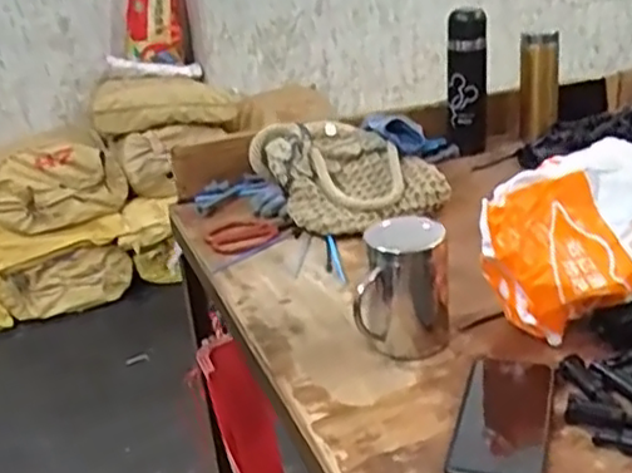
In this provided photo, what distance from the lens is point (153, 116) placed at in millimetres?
2252

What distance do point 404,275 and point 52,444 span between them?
1.45 m

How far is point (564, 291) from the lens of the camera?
2.185ft

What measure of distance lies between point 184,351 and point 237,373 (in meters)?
0.81

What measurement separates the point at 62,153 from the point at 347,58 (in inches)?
41.60

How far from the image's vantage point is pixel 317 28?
250.3 cm

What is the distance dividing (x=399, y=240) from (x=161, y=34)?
6.533 feet

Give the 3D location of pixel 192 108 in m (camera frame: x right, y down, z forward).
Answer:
(-0.363, -0.376, 2.238)

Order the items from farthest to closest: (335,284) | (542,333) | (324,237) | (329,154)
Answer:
1. (329,154)
2. (324,237)
3. (335,284)
4. (542,333)

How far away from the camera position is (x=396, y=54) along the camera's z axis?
2742 millimetres

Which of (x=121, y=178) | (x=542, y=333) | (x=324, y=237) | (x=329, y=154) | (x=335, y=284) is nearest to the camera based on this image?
(x=542, y=333)

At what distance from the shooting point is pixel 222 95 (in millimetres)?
2482

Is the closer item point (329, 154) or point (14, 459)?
point (329, 154)

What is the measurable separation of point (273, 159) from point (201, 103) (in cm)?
130.4

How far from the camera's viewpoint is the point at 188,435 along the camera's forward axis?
5.768 ft

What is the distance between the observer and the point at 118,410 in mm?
1902

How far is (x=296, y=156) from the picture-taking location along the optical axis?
103.9 cm

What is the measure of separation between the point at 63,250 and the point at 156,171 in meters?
0.36

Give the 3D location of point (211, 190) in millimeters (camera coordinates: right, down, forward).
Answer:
(-160, -71, 1170)

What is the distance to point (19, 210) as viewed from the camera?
218.9 cm

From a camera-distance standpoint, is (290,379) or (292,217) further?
(292,217)

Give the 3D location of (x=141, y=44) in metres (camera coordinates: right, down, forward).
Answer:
(-0.576, -0.632, 2.508)

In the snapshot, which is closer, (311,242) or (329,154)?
(311,242)
